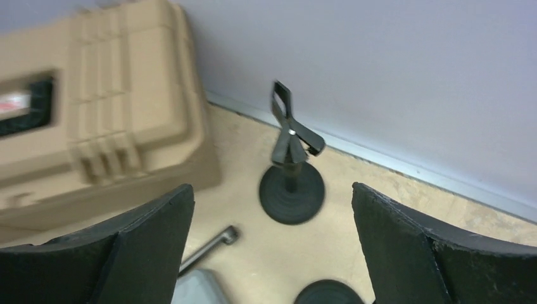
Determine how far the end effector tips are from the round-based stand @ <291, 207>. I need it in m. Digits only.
0.288
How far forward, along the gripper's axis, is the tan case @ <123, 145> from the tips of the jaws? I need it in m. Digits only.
0.109
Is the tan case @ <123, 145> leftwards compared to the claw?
yes
